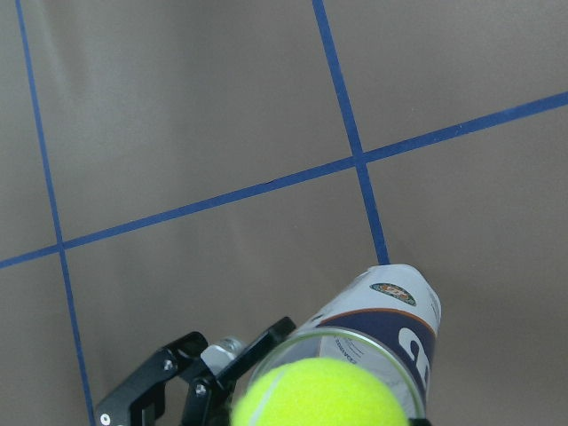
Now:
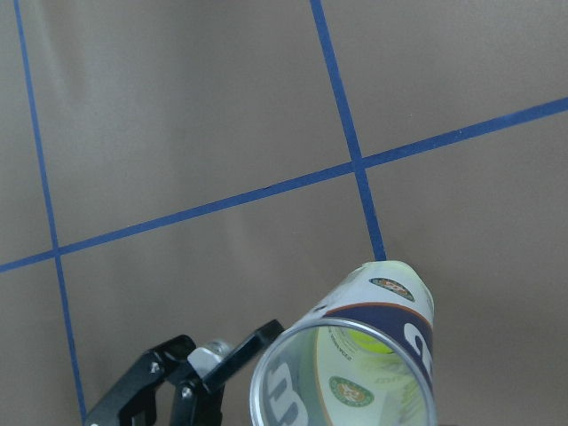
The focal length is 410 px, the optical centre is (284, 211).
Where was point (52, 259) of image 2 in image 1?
[57, 253]
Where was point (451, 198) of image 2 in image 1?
[451, 192]
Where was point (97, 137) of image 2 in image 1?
[99, 132]
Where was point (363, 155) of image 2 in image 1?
[364, 150]
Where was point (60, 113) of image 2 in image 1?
[63, 108]
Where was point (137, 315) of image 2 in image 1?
[141, 308]
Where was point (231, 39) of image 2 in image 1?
[232, 34]
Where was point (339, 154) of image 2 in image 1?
[340, 149]
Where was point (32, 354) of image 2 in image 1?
[38, 347]
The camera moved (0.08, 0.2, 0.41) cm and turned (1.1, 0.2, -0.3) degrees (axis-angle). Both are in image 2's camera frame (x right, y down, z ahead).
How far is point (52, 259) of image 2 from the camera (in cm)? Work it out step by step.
Match in image 1: (57, 253)
Lens distortion: small
With the camera's turn undone = (57, 253) rotated by (-1.1, -0.2, 0.3) degrees = (54, 260)
Disparity in x = 54 - 52 = 2 px, too small to triangulate
Depth ≈ 52.3 cm
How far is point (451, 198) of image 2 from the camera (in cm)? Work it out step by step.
Match in image 1: (451, 192)
Lens distortion: small
With the camera's turn undone = (451, 192) rotated by (-1.1, -0.2, 0.3) degrees = (449, 201)
Disparity in y = 201 - 198 = 3 px, too small to triangulate
Depth ≈ 34.3 cm
